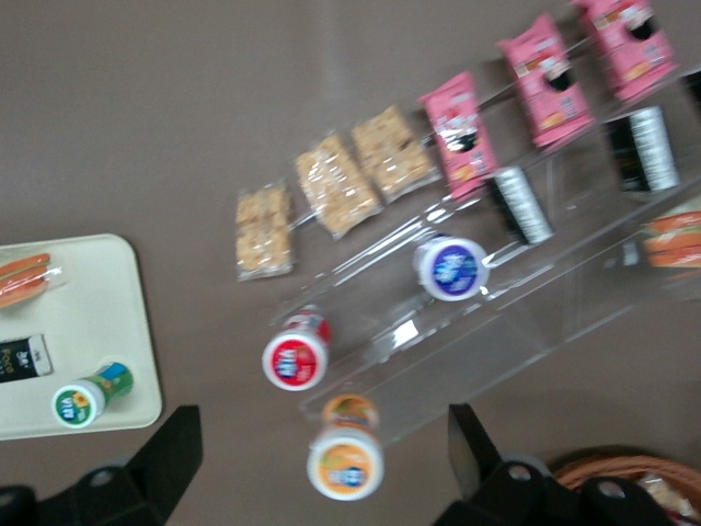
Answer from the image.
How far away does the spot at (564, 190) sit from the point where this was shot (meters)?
0.515 m

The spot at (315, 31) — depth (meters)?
0.504 m

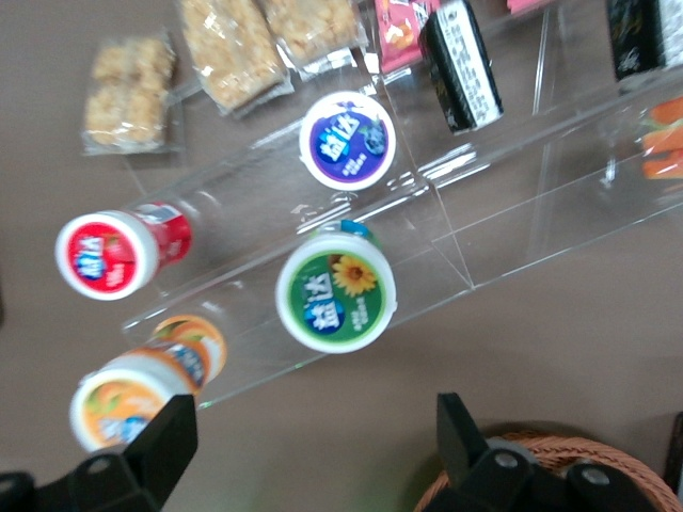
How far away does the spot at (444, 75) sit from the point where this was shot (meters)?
0.258 m

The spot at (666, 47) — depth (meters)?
0.246 m

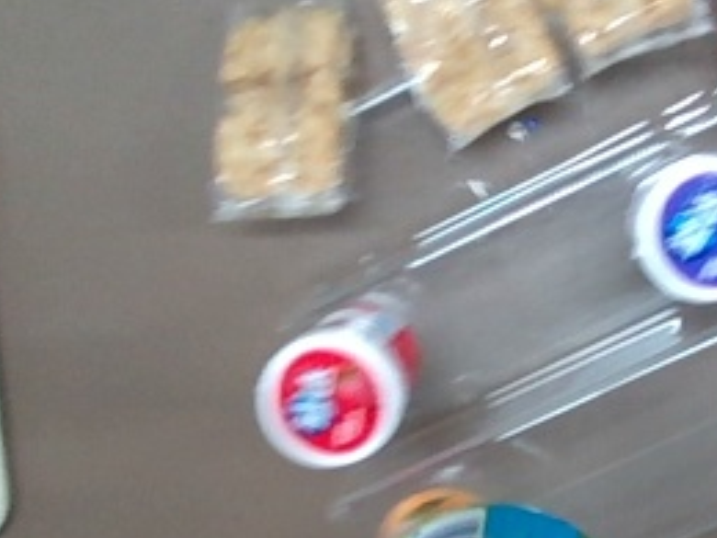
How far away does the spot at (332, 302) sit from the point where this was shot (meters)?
0.603 m

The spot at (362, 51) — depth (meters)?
0.584 m

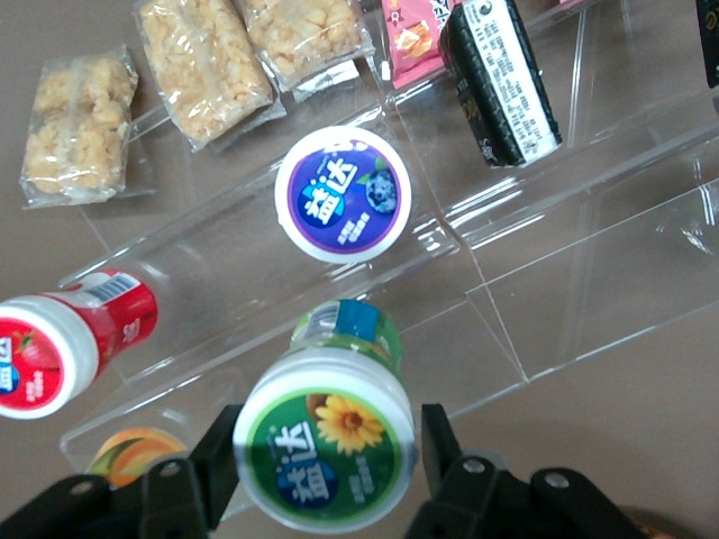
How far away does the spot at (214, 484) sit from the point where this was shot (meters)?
0.114 m

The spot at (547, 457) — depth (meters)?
0.379 m

